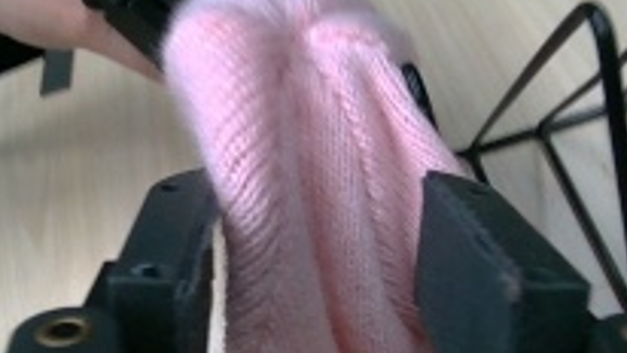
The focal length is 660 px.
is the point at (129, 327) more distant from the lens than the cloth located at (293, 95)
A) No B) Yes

A) No

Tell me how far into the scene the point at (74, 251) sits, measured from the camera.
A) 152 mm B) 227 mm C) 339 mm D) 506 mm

C) 339 mm

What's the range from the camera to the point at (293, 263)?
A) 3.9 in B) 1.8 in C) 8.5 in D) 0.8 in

A) 3.9 in

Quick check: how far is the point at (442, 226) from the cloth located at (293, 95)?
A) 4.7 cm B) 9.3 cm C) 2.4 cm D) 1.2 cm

A) 4.7 cm

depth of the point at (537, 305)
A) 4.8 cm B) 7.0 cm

B) 7.0 cm

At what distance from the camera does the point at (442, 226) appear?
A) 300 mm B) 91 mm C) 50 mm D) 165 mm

B) 91 mm

